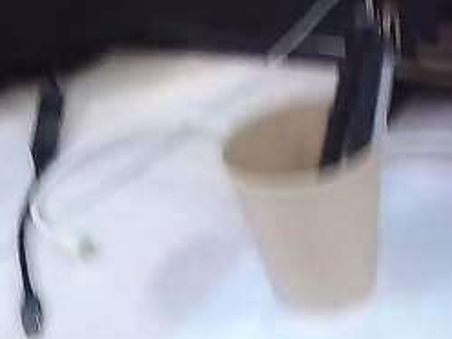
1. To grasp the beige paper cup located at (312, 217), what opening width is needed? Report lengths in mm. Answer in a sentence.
Side to side, the width of the beige paper cup located at (312, 217) is about 60 mm.
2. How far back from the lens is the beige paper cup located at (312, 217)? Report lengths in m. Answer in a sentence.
Measured from the camera, the beige paper cup located at (312, 217) is 0.368 m away.
